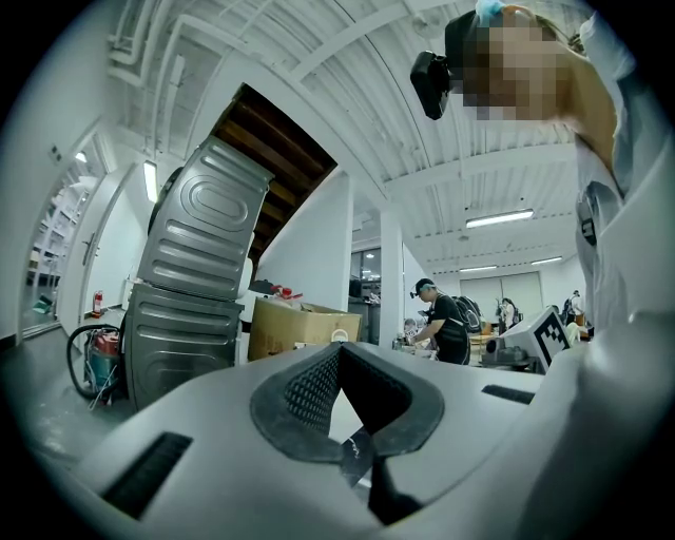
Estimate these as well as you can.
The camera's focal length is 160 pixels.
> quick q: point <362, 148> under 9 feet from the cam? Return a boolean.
true
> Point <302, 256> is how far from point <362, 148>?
roughly 4.7 feet
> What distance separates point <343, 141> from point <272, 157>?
roughly 2.5 feet
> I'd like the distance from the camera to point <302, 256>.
roughly 6.0 feet
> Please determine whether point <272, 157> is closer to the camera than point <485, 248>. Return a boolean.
true
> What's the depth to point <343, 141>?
roughly 4.3 feet
